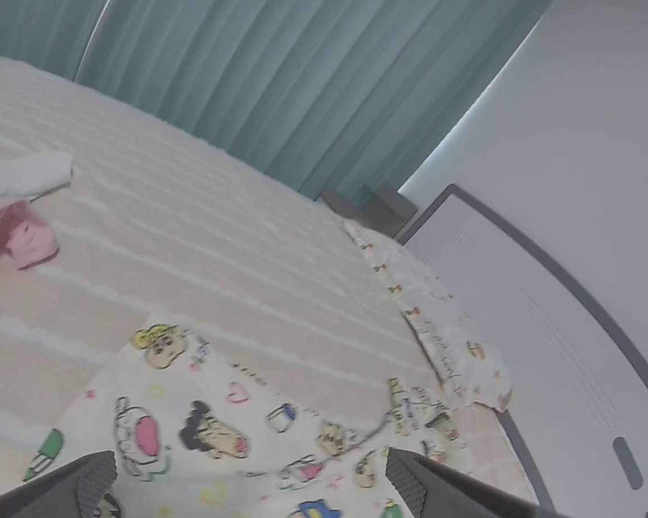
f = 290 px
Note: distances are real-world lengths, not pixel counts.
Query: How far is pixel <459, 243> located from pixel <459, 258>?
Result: About 8 centimetres
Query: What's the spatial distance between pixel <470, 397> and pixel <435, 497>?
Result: About 66 centimetres
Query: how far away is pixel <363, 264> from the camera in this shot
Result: About 93 centimetres
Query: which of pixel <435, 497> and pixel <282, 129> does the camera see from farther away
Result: Pixel <282, 129>
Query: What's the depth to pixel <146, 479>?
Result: About 13 centimetres
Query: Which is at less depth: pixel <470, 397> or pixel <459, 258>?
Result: Pixel <470, 397>
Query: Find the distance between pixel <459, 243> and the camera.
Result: About 125 centimetres
